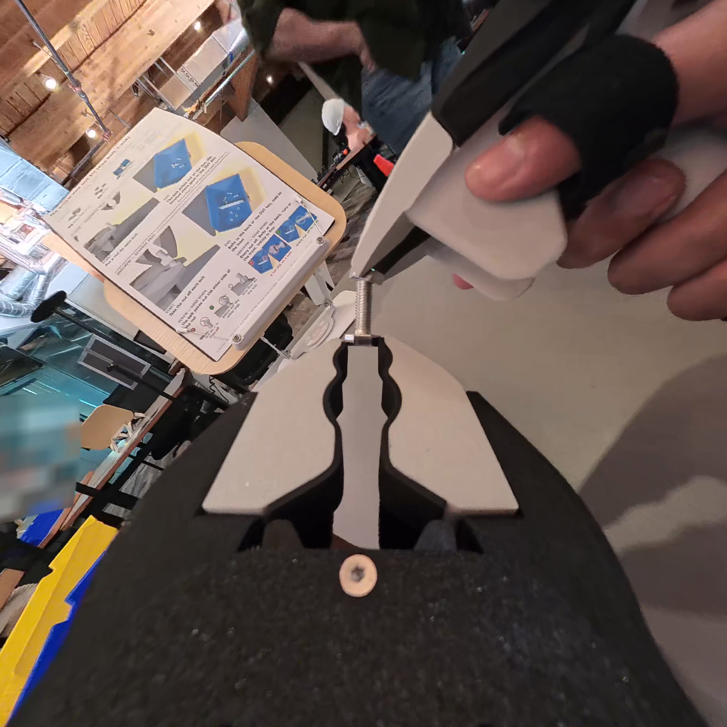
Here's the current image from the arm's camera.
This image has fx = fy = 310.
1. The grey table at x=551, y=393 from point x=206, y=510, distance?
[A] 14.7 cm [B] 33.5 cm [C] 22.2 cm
C
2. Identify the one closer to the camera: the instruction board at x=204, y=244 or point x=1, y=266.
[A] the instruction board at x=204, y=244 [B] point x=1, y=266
A
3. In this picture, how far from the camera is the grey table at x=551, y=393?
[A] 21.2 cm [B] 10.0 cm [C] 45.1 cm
A
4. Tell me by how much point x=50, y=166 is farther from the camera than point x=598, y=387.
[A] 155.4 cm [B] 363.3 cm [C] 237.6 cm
B
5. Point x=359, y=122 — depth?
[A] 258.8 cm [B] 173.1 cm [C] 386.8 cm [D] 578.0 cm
A
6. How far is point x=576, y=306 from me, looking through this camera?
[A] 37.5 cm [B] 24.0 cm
B
